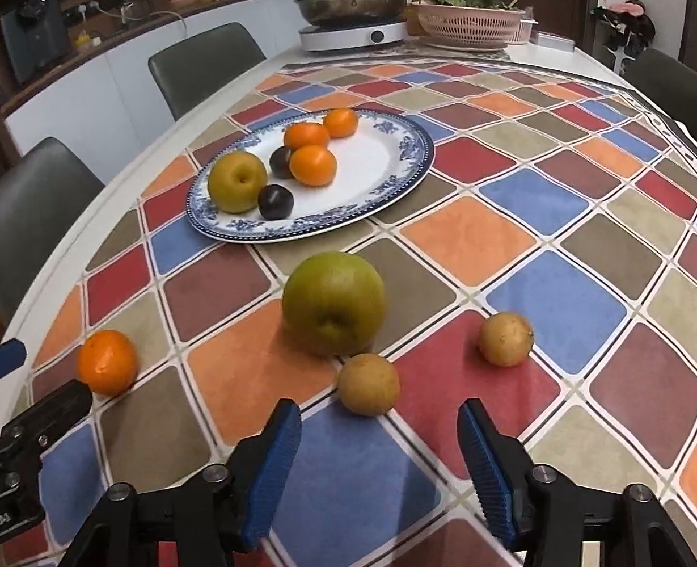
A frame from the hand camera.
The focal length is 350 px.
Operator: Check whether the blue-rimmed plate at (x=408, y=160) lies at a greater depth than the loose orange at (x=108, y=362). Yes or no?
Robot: yes
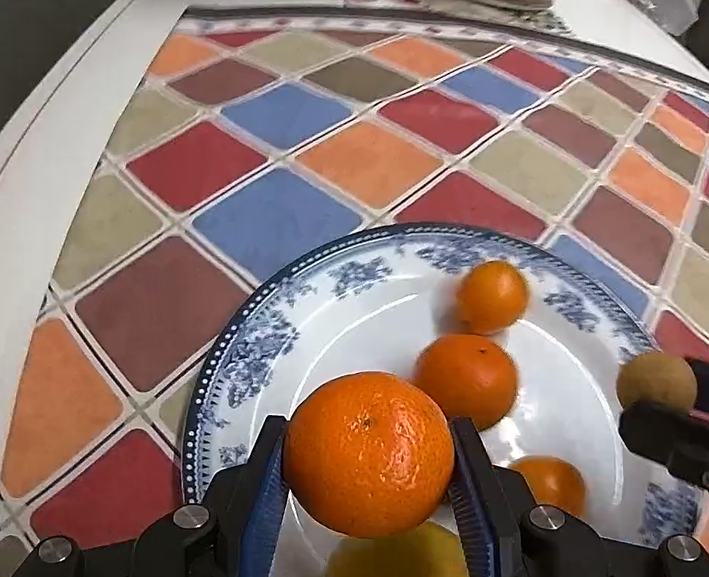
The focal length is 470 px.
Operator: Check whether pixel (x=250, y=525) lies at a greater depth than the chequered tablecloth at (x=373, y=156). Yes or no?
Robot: no
